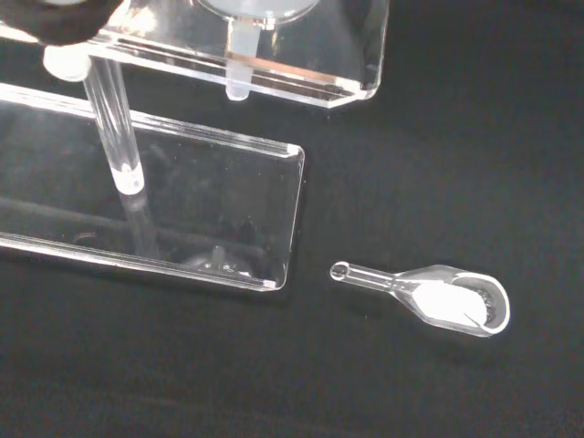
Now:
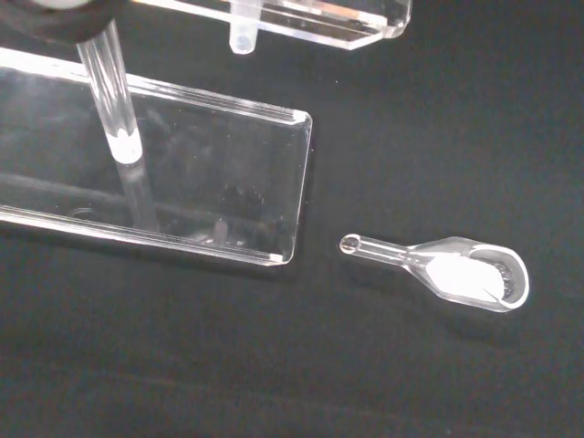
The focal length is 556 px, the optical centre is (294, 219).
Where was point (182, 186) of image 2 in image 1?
[182, 215]
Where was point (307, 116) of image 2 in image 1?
[299, 149]
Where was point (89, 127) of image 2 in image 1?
[94, 160]
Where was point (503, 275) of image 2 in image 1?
[485, 301]
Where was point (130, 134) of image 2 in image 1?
[133, 168]
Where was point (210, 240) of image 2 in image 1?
[208, 265]
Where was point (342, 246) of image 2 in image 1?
[332, 273]
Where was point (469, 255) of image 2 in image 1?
[452, 282]
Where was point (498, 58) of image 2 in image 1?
[482, 94]
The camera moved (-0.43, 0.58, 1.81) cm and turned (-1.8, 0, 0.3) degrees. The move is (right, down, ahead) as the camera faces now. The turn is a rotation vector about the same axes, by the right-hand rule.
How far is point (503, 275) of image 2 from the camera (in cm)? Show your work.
In image 1: (485, 301)
Lens distortion: small
Corrected for the turn = (485, 301) rotated by (1.8, 0, -0.3) degrees = (485, 282)
Disparity in x = 485 - 503 = -18 px
Pixels from centre = 485 - 294 = 191 px
Depth = (focal length * move right - pixels from centre * move ahead) / disparity = (556 * (-0.43) - 191 * 1.81) / (-18) = (-239.08 - 345.71) / (-18) = -584.79 / (-18) = 32.5 cm
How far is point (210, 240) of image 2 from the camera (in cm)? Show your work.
In image 1: (208, 265)
Lens distortion: small
Corrected for the turn = (208, 265) rotated by (1.8, 0, -0.3) degrees = (208, 248)
Disparity in y = 248 - 240 = 8 px, too small to triangulate
Depth by eye ~ 30.5 cm
